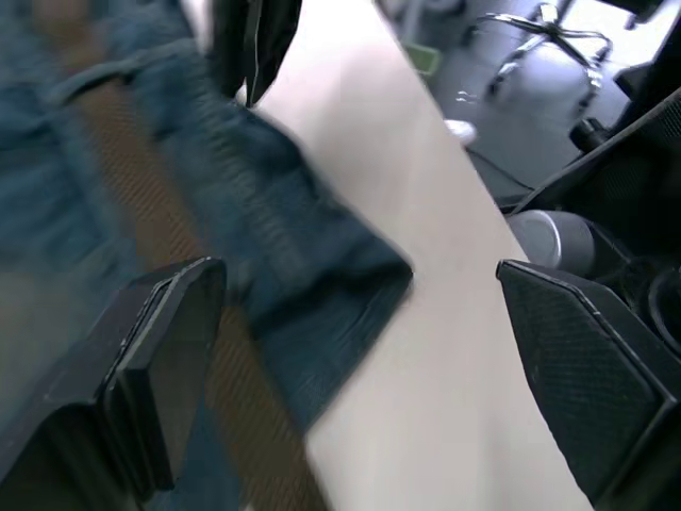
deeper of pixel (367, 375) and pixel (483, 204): pixel (483, 204)
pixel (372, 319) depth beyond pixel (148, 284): 15.3cm
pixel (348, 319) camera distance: 22.3cm
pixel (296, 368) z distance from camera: 20.7cm
